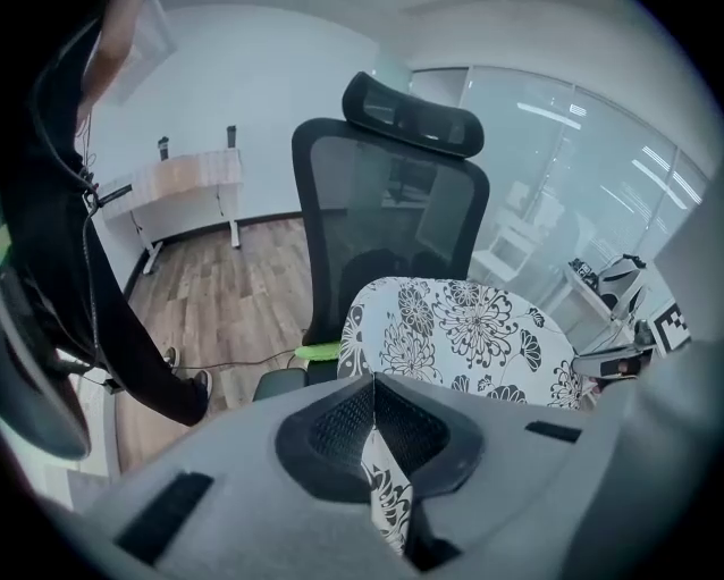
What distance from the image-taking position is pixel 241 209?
1.610m

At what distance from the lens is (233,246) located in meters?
1.446

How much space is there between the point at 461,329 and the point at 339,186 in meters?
0.345

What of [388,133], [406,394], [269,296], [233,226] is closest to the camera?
[406,394]

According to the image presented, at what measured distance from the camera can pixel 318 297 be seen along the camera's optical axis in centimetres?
36.9

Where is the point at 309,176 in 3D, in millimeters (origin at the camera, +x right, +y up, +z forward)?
(-103, 219, 291)

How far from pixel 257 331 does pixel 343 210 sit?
2.999ft

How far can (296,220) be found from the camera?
2.019 meters

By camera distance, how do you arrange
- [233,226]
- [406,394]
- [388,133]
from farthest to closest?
[233,226] > [388,133] > [406,394]

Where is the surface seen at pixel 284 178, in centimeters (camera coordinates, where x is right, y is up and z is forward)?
(-87.7, 124.6, 164.7)

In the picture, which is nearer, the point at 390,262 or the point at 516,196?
the point at 390,262

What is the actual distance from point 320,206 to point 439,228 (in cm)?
29.1

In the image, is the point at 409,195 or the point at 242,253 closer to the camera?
the point at 409,195

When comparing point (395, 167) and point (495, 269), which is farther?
point (495, 269)

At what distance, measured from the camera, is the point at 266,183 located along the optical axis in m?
1.573

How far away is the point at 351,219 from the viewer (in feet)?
1.120

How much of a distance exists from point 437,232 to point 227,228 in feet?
7.252

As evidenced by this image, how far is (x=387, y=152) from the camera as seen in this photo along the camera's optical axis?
1.015ft

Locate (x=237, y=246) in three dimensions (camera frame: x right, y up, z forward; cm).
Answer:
(-122.2, 42.3, 146.4)

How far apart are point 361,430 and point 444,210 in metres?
0.462

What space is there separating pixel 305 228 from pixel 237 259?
4.686 ft

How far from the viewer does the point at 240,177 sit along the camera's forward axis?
1.060m

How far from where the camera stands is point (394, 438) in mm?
83
